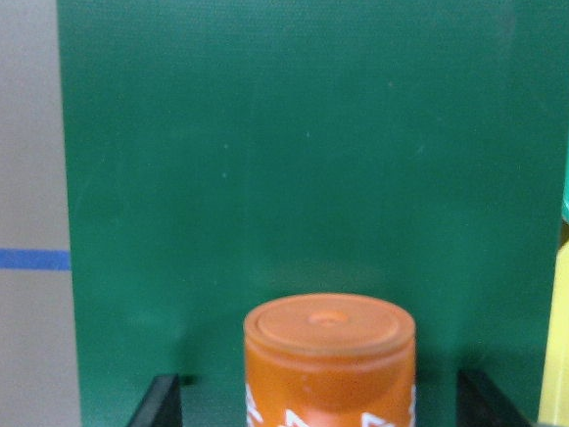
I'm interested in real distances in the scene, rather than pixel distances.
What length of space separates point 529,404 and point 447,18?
0.405ft

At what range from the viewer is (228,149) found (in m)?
0.136

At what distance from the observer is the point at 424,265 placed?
0.141 meters

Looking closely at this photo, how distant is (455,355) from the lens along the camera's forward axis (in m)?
0.145

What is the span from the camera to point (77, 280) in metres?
0.142

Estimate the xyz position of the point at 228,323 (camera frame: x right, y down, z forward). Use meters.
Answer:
(-0.018, 0.035, 0.145)

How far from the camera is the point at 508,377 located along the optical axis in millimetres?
146

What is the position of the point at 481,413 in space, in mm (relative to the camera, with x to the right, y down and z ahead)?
(55, 56, 126)

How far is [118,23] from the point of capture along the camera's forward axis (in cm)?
13.1

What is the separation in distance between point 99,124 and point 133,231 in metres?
0.033

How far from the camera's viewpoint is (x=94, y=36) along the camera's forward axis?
0.131m

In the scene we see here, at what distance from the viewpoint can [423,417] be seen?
149 mm

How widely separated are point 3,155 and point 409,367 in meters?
0.195

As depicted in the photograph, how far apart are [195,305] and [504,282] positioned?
0.317 ft

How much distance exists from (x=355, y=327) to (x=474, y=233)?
0.157 ft

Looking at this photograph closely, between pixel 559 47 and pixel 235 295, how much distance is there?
120 millimetres

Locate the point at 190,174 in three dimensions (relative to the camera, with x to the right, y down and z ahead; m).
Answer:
(-0.028, -0.012, 0.138)

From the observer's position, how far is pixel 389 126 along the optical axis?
135 mm
